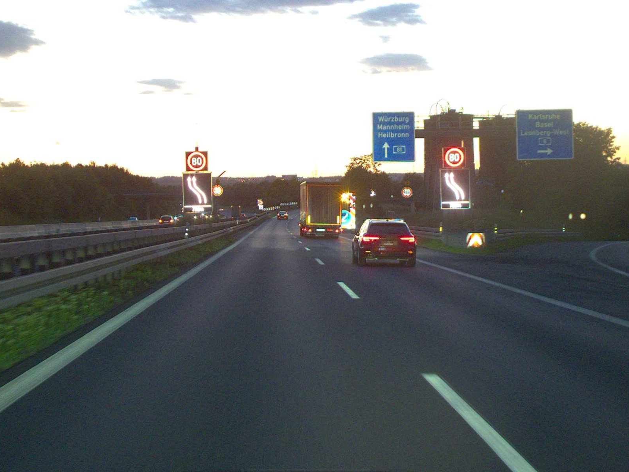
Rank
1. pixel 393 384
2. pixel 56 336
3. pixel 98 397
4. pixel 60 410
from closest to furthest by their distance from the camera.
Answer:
pixel 60 410
pixel 98 397
pixel 393 384
pixel 56 336

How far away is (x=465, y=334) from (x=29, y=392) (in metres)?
7.42

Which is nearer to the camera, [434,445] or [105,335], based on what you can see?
[434,445]

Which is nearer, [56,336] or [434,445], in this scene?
[434,445]

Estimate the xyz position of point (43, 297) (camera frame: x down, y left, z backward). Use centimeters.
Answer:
(78, 343, -1699)

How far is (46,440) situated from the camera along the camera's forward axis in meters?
8.98

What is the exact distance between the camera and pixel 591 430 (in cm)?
953

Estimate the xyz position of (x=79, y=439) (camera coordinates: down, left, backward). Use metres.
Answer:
(1.36, 1.58, -9.03)

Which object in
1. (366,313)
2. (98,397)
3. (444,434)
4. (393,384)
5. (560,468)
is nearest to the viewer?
(560,468)

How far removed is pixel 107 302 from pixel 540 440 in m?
13.1

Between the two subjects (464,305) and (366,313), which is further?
(464,305)

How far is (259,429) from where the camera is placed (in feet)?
31.1

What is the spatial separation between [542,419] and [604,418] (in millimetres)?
523

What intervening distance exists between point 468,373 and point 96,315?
8.10 m

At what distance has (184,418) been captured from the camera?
1001 cm

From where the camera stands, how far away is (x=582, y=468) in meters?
8.09

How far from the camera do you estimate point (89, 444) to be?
8911 mm

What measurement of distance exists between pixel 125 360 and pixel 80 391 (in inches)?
103

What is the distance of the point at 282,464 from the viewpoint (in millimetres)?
8236

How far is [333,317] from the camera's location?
2001 centimetres

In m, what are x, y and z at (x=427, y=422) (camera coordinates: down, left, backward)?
(1.36, -0.83, -9.94)

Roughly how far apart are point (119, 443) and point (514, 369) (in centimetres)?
559

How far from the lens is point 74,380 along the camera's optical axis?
12.2 meters
